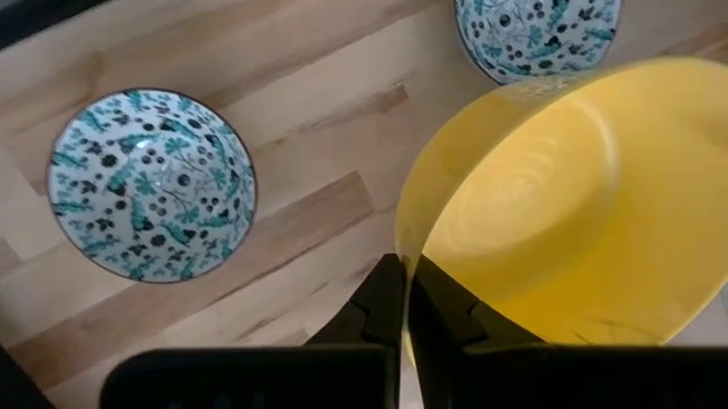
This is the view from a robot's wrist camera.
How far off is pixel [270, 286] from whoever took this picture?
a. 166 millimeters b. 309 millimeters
b
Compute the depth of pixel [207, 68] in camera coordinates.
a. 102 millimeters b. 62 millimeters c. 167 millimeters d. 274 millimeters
d
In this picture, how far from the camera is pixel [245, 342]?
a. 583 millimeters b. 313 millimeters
b
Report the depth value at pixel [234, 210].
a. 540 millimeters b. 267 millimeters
b
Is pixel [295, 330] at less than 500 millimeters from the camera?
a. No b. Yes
b
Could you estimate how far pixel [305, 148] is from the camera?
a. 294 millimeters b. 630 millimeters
a
